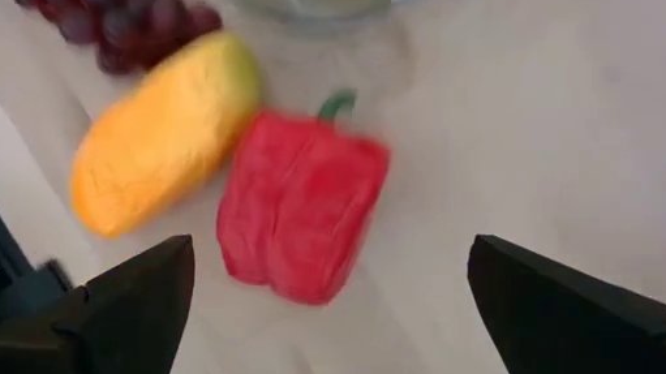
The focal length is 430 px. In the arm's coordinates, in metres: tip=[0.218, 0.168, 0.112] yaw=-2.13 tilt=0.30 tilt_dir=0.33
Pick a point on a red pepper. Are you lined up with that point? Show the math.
Red pepper: at (308, 170)
Going straight down, the gripper lands at: (354, 195)
Gap right in the picture ≈ -0.019 m
Gap up in the picture ≈ 0.009 m
Picture right, in the arm's axes = (cos(yaw), sin(yaw)) = (cos(-2.13), sin(-2.13)) = (-0.531, -0.848)
Picture up, in the arm's axes = (-sin(yaw), cos(yaw)) = (0.848, -0.531)
Move = gap right · picture right + gap up · picture up = -0.019 · (-0.531, -0.848) + 0.009 · (0.848, -0.531) = (0.018, 0.011) m
Target = tip + move = (0.218, 0.168) + (0.018, 0.011) = (0.236, 0.179) m
Distance to move = √(0.018² + 0.011²) = 0.021 m
Lined up (within 0.02 m)? 0.021 ≥ 0.02, so no
